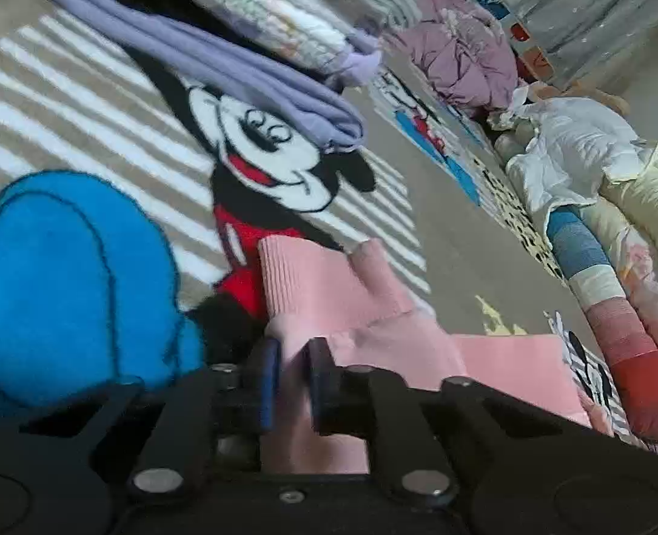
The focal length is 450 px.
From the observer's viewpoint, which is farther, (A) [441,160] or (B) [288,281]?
(A) [441,160]

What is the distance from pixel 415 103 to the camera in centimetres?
77.1

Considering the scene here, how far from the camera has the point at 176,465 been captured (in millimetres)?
63

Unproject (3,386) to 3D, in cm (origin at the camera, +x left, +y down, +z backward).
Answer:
(8.1, 3.1, -9.0)

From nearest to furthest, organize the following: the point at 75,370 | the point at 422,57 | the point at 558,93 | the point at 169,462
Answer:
the point at 169,462
the point at 75,370
the point at 422,57
the point at 558,93

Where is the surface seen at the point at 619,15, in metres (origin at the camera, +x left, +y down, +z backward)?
(-1.218, -0.994, -1.350)

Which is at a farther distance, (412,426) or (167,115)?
(167,115)

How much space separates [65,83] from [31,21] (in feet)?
0.178

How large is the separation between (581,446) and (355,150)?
0.323 meters

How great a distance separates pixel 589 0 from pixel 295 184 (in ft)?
5.954

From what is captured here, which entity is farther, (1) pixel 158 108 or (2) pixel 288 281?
(1) pixel 158 108

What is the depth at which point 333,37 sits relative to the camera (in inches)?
11.29

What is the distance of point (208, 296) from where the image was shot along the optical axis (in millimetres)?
164

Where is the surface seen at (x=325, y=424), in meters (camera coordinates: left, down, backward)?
(0.000, 0.036, -0.100)

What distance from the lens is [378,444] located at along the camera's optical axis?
0.072 metres

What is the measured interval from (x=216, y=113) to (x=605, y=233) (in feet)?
3.034

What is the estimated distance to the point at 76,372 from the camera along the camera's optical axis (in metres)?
0.108

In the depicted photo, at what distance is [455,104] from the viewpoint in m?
1.198

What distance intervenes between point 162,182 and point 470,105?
1.256 metres

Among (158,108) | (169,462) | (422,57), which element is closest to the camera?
(169,462)

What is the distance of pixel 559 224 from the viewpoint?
0.942m

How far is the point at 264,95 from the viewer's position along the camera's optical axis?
0.289 metres

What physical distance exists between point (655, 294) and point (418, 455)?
90.4 centimetres
